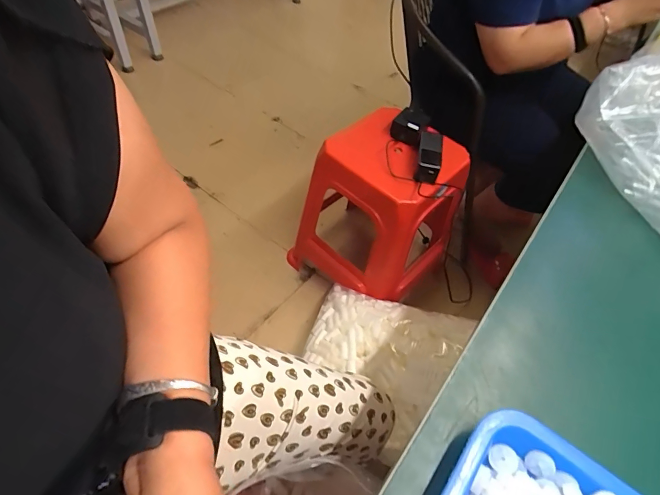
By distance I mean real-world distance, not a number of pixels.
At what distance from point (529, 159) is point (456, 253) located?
41.2 cm

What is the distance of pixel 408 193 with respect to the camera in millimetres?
913

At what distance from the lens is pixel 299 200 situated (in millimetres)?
2130

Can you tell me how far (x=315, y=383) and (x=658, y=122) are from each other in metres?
0.614

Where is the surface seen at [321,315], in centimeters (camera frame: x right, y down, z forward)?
(-2.4, 18.4, 106.8)

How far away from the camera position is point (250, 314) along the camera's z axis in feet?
4.098

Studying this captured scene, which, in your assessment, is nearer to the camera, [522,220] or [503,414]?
[503,414]

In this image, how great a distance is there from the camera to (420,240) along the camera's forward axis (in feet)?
4.963

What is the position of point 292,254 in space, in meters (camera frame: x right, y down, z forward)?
(-0.128, 0.024, 1.360)

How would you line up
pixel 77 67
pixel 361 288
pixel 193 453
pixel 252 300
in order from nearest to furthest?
pixel 77 67 → pixel 193 453 → pixel 361 288 → pixel 252 300

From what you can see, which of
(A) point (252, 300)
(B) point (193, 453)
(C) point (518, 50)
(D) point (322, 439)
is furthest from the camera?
(A) point (252, 300)

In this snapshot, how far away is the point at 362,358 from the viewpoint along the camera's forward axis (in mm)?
932

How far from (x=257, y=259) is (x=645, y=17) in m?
1.195

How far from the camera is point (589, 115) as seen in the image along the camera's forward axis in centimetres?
63.8

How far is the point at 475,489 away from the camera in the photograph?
290mm

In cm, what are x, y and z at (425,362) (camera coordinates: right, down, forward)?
(21.3, 25.6, 88.3)

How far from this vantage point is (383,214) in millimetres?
949

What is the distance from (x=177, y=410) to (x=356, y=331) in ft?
2.456

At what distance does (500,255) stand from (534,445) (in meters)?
1.094

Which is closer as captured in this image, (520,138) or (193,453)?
(193,453)

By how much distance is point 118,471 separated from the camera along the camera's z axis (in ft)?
0.801

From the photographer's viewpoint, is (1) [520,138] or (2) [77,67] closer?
(2) [77,67]

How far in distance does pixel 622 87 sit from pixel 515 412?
0.533m
